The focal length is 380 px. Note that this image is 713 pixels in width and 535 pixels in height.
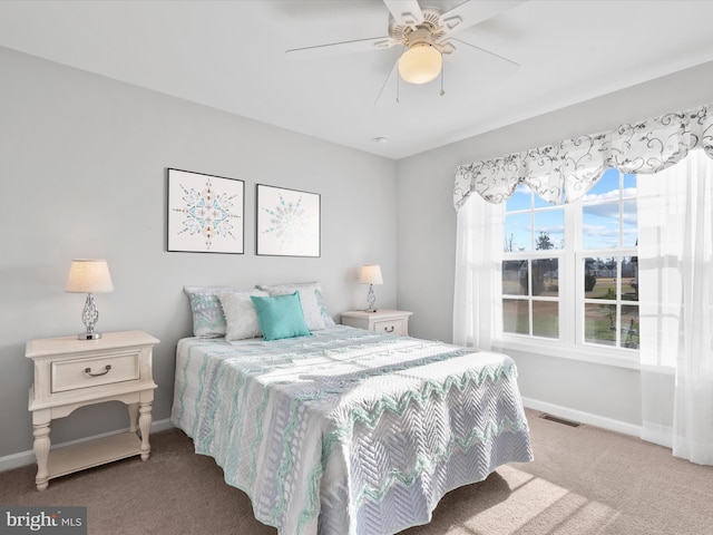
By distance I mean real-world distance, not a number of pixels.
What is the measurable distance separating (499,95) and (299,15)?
1.72 metres

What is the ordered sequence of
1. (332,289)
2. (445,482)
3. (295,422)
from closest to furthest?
(295,422)
(445,482)
(332,289)

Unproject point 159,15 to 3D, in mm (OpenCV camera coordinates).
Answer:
(-1068, -1370, 2082)

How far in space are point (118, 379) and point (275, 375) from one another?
1.15m

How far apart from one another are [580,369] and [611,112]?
205cm

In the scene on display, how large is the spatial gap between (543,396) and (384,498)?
7.78 feet

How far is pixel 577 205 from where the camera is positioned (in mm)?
3236

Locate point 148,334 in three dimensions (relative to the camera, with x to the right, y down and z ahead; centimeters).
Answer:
(-147, 48, 272)

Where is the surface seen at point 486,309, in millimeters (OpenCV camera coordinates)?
(1249, 402, 3691)

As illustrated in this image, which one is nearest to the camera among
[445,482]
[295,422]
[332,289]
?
[295,422]

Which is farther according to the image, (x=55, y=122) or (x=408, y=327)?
(x=408, y=327)

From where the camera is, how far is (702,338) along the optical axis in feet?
8.20

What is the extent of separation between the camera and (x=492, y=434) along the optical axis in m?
2.13

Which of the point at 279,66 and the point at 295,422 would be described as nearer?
the point at 295,422

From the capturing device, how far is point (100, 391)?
7.57ft

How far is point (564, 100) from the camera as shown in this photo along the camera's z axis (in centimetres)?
312

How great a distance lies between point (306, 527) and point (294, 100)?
2.89 meters

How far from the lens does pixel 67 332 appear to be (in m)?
2.59

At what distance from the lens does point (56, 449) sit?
8.20ft

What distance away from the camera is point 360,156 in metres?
4.39

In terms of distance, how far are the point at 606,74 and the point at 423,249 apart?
2293 millimetres

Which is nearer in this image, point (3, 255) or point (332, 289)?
point (3, 255)

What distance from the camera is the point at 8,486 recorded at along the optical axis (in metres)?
2.18
